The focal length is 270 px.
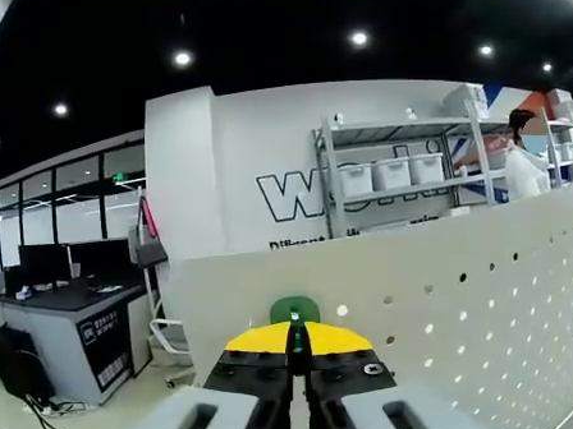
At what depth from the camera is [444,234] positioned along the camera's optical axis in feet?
0.45

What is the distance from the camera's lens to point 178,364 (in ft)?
6.44

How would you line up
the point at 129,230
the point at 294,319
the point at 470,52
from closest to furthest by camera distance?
1. the point at 294,319
2. the point at 129,230
3. the point at 470,52

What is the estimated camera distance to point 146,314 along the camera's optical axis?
201.0 centimetres

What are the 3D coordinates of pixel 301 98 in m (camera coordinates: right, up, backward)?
(0.150, 1.202, -2.632)

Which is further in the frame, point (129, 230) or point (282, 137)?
point (282, 137)

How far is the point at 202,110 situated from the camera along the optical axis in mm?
2341

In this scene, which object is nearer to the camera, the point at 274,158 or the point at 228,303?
the point at 228,303

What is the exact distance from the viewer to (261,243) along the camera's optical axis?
2.57 metres

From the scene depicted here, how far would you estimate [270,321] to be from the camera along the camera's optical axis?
129mm

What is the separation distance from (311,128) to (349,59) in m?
0.98

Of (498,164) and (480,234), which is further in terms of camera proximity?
(498,164)

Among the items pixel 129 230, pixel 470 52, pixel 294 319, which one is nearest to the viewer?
pixel 294 319

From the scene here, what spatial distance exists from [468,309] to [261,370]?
137mm

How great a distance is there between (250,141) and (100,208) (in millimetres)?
2284

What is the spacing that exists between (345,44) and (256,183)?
179.4cm

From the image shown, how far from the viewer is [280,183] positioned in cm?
259.2

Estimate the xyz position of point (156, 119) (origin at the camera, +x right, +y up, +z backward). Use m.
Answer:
(-1.297, 0.924, -2.342)

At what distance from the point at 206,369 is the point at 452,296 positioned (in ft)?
0.49

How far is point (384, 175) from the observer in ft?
6.63

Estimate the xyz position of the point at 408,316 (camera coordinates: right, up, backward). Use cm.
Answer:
(6.9, -5.9, -13.5)

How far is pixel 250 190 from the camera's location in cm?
259.3

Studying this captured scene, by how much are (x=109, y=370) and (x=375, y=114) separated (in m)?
3.37
